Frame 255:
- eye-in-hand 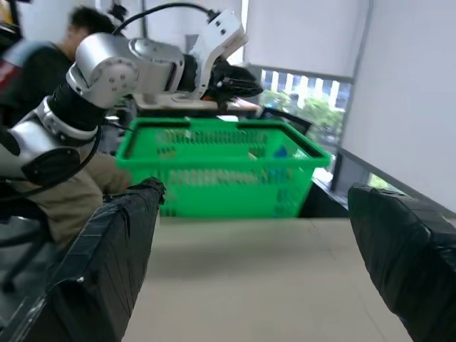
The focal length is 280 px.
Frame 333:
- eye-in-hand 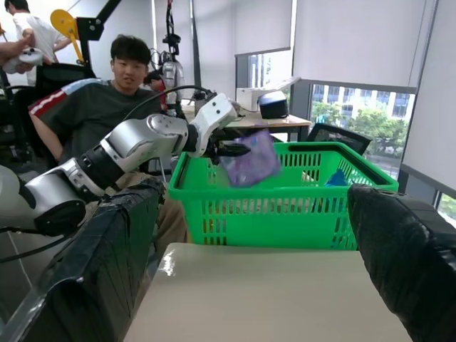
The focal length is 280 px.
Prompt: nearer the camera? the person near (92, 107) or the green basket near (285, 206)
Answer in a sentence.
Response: Of the person near (92, 107) and the green basket near (285, 206), the lower depth value goes to the green basket.

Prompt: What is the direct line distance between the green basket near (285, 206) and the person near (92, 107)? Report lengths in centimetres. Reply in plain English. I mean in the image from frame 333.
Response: Straight-line distance, the green basket near (285, 206) to the person near (92, 107): 82.3 cm.

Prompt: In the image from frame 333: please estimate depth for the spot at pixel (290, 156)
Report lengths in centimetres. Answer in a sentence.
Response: The spot at pixel (290, 156) has a depth from the camera of 72.2 cm.

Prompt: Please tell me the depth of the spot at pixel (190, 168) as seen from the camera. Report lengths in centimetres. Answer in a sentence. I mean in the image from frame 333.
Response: In camera coordinates, the spot at pixel (190, 168) has a depth of 57.9 cm.

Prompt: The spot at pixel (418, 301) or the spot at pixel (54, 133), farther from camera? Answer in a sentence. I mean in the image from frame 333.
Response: Of the spot at pixel (418, 301) and the spot at pixel (54, 133), the more remote from the camera is the spot at pixel (54, 133).

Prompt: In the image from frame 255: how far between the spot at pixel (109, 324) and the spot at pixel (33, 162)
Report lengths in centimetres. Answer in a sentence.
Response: The actual distance between the spot at pixel (109, 324) and the spot at pixel (33, 162) is close to 32.4 cm.

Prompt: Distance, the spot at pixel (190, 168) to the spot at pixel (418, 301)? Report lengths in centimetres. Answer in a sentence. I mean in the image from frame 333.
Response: As the crow flies, the spot at pixel (190, 168) to the spot at pixel (418, 301) is 52.8 cm.

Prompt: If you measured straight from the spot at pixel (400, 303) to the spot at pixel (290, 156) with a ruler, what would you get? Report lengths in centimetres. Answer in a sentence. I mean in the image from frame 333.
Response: The real-world distance between the spot at pixel (400, 303) and the spot at pixel (290, 156) is approximately 66.7 cm.

